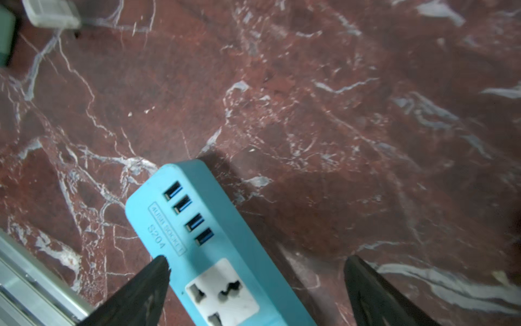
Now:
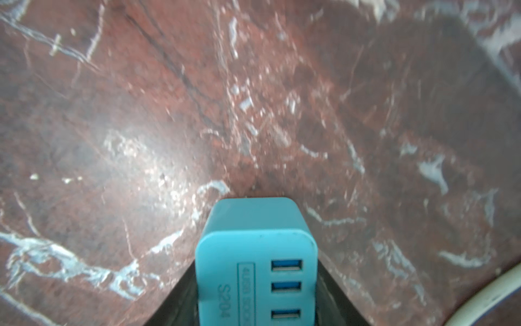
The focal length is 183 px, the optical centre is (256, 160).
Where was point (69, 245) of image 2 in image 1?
[151, 158]
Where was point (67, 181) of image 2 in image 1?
[146, 112]
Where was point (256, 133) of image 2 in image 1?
[258, 36]
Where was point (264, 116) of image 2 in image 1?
[262, 20]
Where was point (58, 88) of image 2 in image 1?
[137, 54]
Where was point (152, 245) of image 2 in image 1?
[202, 146]
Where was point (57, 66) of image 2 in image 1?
[136, 41]
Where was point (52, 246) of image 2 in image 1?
[142, 161]
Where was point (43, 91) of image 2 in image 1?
[130, 58]
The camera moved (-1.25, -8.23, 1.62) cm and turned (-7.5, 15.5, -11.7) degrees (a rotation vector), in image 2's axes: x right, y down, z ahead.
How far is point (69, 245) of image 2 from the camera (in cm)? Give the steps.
Match in image 1: (151, 158)
Lens distortion: small
With the camera's turn undone = (151, 158) rotated by (7.5, -15.5, 11.7) degrees = (74, 98)
Disparity in y = 98 - 245 = -147 px
Pixels from centre = 98 - 160 = -62 px
Depth = (focal length · move down - pixels from centre · move ahead) / disparity = (183 · (-8.23) - (-62) · 1.62) / (-147) = (-1506.09 - (-100.44)) / (-147) = -1405.65 / (-147) = 9.6 cm
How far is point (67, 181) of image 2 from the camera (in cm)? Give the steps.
Match in image 1: (146, 112)
Lens distortion: small
With the camera's turn undone = (146, 112) rotated by (7.5, -15.5, 11.7) degrees = (73, 35)
Disparity in y = 35 - 181 = -146 px
Pixels from centre = 35 - 160 = -125 px
Depth = (focal length · move down - pixels from centre · move ahead) / disparity = (183 · (-8.23) - (-125) · 1.62) / (-146) = (-1506.09 - (-202.5)) / (-146) = -1303.59 / (-146) = 8.9 cm
